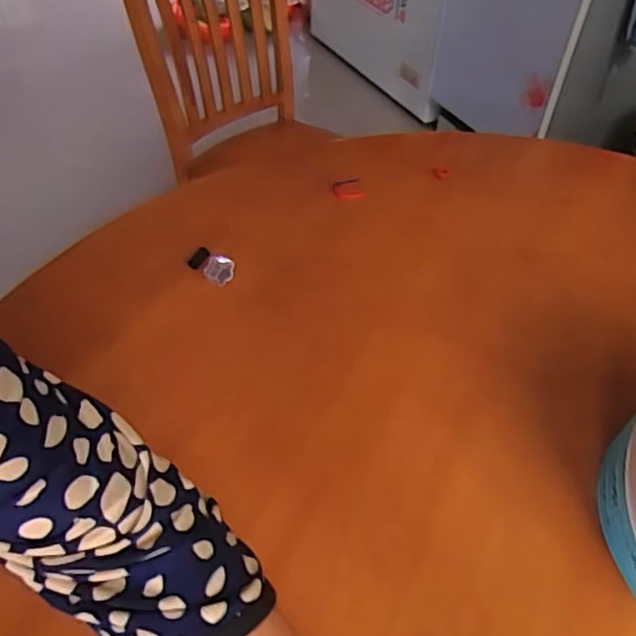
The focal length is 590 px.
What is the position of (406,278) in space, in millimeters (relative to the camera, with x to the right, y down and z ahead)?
(103, -46, 656)

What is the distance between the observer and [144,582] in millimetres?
297

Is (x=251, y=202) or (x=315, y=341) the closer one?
(x=315, y=341)

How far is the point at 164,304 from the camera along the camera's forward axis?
650 mm

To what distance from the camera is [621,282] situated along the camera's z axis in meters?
0.667

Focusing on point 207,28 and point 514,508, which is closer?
point 514,508

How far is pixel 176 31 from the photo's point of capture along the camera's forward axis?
1.227m

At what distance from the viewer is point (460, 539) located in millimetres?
458

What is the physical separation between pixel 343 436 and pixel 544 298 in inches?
11.52

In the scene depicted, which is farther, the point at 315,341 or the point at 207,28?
the point at 207,28

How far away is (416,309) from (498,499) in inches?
8.70

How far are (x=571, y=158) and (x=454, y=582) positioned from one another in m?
0.675

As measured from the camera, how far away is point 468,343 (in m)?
0.596

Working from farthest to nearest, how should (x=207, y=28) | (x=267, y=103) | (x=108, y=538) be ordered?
(x=267, y=103) > (x=207, y=28) > (x=108, y=538)

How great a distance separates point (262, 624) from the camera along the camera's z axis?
0.988 feet

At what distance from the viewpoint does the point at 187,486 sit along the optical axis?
12.44 inches

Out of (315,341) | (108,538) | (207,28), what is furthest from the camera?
(207,28)

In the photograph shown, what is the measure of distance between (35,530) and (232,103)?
130.6 centimetres

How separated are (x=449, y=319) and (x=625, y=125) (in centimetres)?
173.7

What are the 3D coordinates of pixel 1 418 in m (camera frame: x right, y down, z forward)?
(-0.121, 0.038, 0.244)

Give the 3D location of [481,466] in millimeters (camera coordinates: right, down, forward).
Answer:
(143, 128, 501)

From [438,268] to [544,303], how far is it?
12.6cm

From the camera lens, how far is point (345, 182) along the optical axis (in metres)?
0.784
